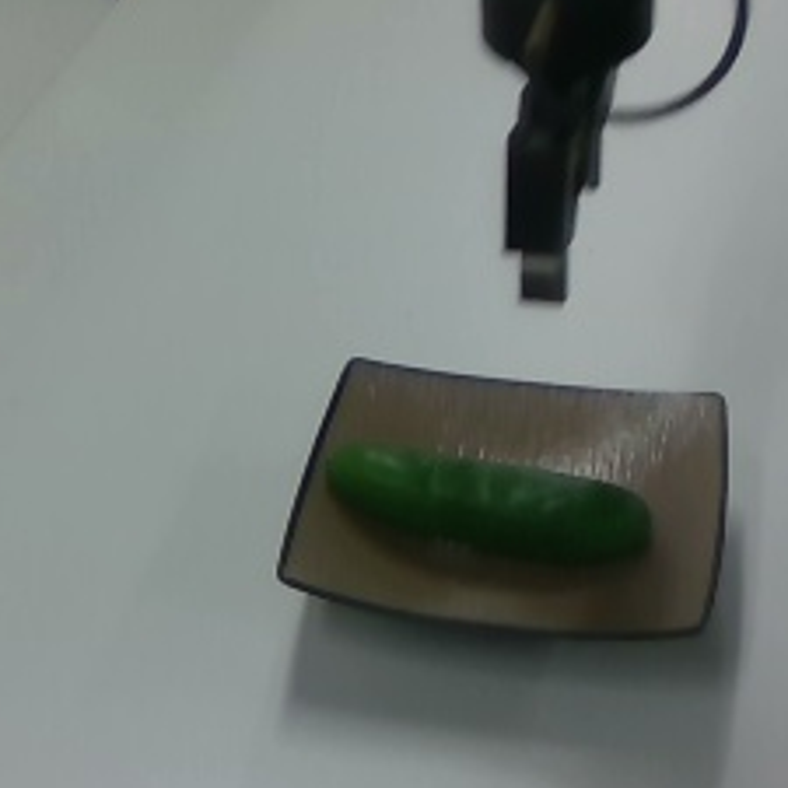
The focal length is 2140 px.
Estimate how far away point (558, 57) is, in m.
0.912
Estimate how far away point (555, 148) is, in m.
0.908
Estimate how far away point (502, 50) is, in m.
0.927
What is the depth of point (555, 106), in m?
0.930
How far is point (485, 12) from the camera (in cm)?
92.8
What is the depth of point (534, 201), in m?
0.926
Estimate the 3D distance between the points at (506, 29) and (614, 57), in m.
0.048
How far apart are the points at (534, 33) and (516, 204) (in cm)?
7.3
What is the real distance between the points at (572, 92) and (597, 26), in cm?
3.5
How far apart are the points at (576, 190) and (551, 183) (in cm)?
3.6
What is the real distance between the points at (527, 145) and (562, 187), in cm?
2.4
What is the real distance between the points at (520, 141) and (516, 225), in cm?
4.0
